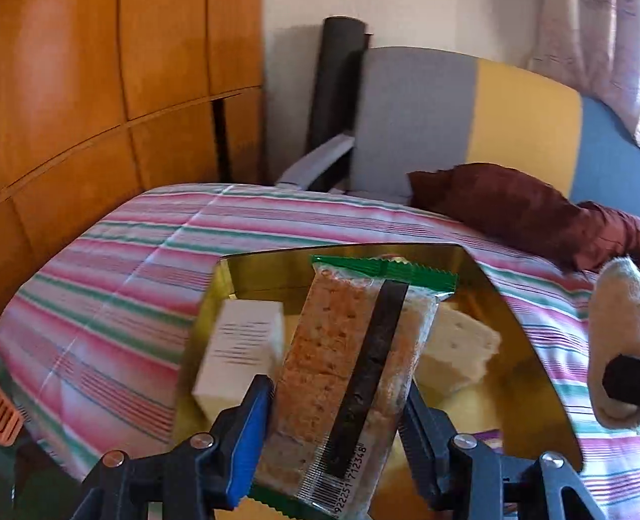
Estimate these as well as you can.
**Question:** Is point (359, 366) less than 60 millimeters from the camera?
**Answer:** No

**Question:** Is point (532, 442) less than 70 millimeters from the camera?
**Answer:** No

**Question:** Is point (463, 234) less than 200 millimeters from the camera?
**Answer:** No

**Question:** Is point (578, 422) less than 100 millimeters from the camera?
**Answer:** No

**Question:** Is point (473, 160) less than 500 millimeters from the camera?
**Answer:** No

**Question:** Is point (274, 252) less than 180 millimeters from the camera?
**Answer:** No

**Question:** Point (427, 382) — depth?
**Answer:** 226 millimeters

